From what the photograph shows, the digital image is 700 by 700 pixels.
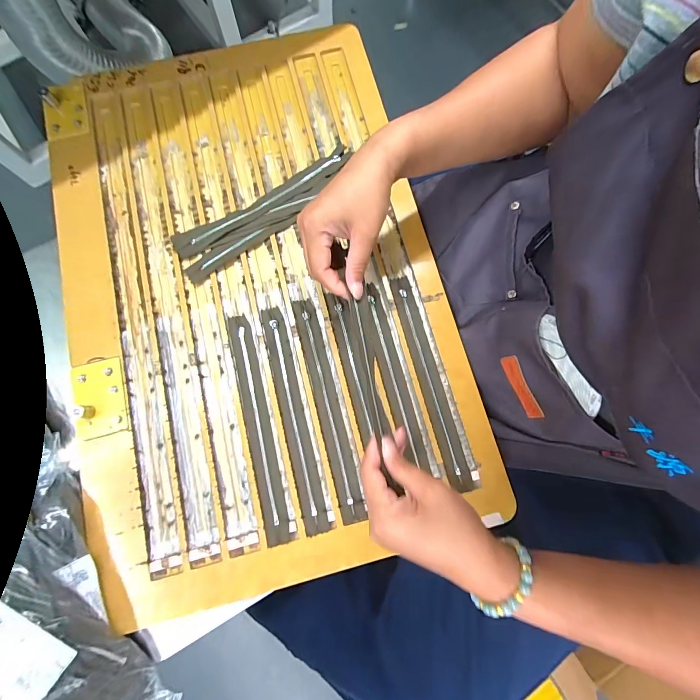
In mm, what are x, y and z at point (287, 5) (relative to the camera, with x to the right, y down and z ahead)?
(-223, -1224, 1212)

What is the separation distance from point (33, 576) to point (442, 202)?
1.902ft

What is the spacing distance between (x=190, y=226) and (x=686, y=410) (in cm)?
50.1

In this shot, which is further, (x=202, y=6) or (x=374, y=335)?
(x=202, y=6)

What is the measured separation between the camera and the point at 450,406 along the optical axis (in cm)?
39.8

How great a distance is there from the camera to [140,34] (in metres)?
0.86

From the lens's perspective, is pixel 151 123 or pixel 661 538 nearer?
pixel 661 538

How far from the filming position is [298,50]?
1.612 ft

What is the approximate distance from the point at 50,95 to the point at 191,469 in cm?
54.0

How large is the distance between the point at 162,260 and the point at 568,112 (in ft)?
1.55

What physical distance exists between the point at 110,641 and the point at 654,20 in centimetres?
61.1

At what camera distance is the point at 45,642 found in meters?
0.30

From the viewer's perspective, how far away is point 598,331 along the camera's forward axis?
0.21 m

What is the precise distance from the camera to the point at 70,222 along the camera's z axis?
442mm

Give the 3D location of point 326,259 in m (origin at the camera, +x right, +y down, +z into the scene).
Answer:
(-0.021, -0.083, 0.314)

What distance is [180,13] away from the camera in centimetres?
121.9

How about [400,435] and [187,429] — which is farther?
[187,429]

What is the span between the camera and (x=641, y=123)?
0.590 feet

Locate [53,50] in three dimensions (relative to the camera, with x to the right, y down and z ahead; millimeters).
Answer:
(-593, -599, 683)

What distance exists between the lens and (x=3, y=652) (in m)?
0.29

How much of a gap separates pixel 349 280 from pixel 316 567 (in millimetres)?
296

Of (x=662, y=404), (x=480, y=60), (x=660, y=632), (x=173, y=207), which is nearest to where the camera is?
(x=662, y=404)

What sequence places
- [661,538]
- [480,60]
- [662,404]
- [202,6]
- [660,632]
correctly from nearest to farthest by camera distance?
[662,404] → [660,632] → [661,538] → [202,6] → [480,60]
